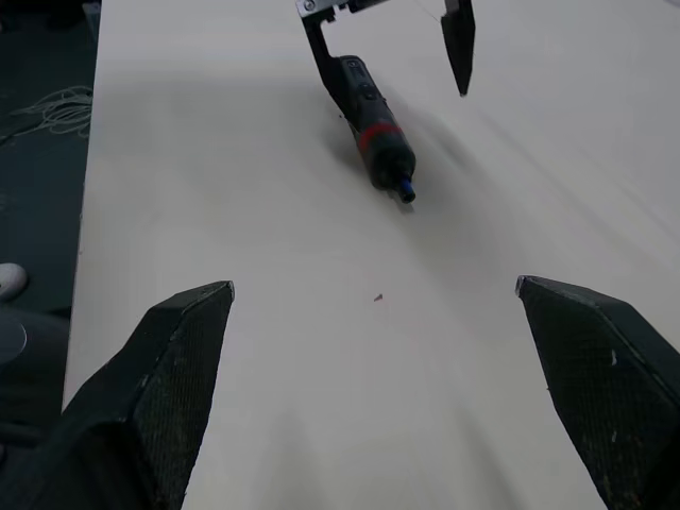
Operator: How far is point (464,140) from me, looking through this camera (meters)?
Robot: 0.339 m
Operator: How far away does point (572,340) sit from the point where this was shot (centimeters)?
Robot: 7.9 cm
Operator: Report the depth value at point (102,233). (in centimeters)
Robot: 26.4 cm
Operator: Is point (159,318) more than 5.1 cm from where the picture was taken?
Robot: Yes
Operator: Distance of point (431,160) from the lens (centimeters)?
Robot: 32.1 cm
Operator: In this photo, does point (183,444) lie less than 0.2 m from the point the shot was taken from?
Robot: Yes
